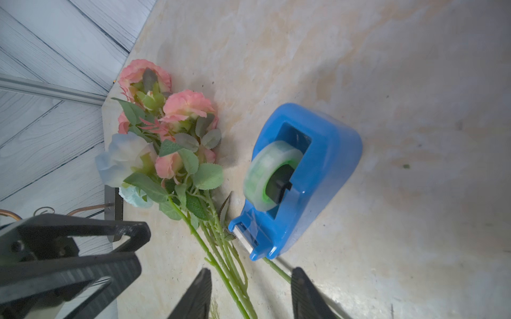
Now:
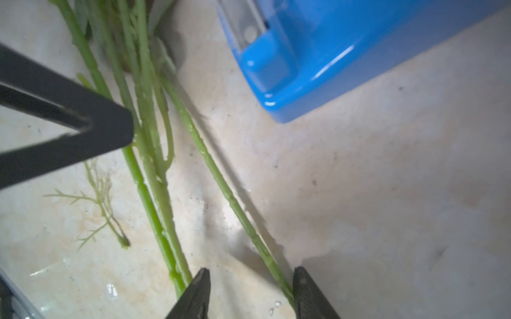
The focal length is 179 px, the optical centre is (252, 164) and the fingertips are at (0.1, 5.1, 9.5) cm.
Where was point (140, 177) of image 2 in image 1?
[236, 297]
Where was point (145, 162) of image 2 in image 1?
[236, 289]
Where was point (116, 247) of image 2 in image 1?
out of view
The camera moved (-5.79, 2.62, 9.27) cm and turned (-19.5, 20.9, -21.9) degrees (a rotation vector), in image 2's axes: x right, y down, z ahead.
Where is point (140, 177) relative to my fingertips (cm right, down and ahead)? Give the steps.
In image 1: (236, 297)
Lens distortion: small, but non-square pixels can throw off triangulation
Depth ≈ 10.5 cm
Right of the camera = (x - centre x) * depth / focal length = (140 - 252) * 10.5 / 179 = -6.6 cm
Down from the camera = (y - centre y) * depth / focal length = (177 - 164) * 10.5 / 179 = 0.8 cm
From the fingertips = (right, down, depth) - fingertips = (-6.6, 0.8, 10.5) - (0.1, 5.1, 9.5) = (-6.7, -4.3, 1.0) cm
Would the fingertips close on that exact spot? no
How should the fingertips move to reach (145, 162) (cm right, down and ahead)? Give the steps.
In image 1: (236, 289)
Lens distortion: small, but non-square pixels can throw off triangulation
Depth ≈ 9.6 cm
Right of the camera = (x - centre x) * depth / focal length = (145 - 252) * 9.6 / 179 = -5.7 cm
Down from the camera = (y - centre y) * depth / focal length = (162 - 164) * 9.6 / 179 = -0.1 cm
From the fingertips = (right, down, depth) - fingertips = (-5.7, -0.1, 9.6) - (0.1, 5.1, 9.5) = (-5.8, -5.2, 0.1) cm
Would the fingertips close on that exact spot? no
